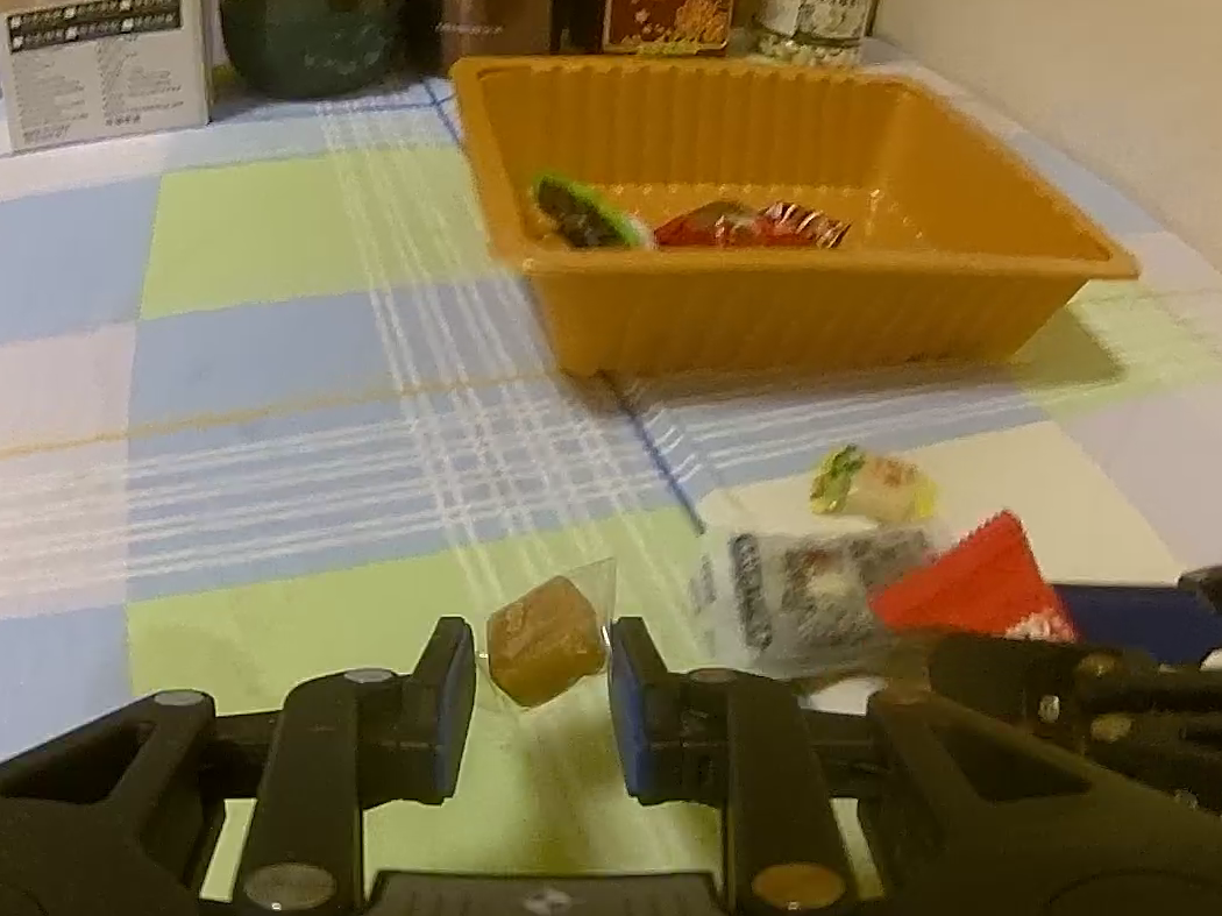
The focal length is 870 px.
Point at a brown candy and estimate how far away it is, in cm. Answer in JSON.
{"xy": [545, 638], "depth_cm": 14.7}
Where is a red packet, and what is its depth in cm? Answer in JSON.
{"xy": [985, 586], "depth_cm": 18.3}
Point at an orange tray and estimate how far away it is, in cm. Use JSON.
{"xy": [907, 165], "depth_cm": 44.1}
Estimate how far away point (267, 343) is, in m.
0.324
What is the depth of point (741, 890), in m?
0.061
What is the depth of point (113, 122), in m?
0.461
